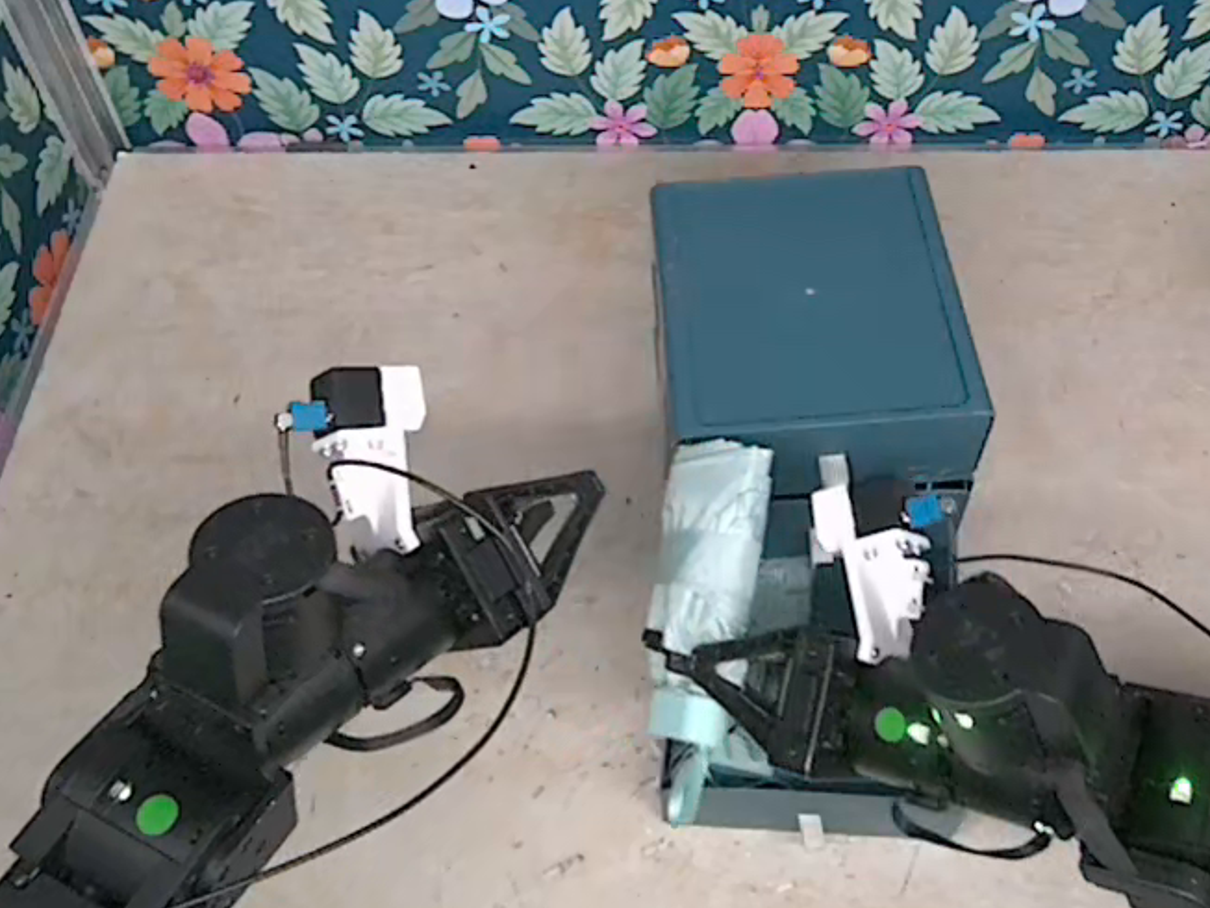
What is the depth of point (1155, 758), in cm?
56.6
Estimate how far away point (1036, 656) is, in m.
0.539
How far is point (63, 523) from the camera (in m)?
0.991
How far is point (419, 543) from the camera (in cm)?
63.0
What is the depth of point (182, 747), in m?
0.564
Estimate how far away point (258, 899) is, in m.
0.837
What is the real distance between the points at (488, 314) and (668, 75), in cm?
27.0
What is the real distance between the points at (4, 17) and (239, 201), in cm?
23.5
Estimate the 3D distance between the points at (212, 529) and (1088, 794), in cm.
36.9
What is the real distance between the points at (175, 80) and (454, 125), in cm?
24.8
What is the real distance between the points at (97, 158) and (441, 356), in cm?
39.3
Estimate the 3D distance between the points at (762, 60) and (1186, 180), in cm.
40.2
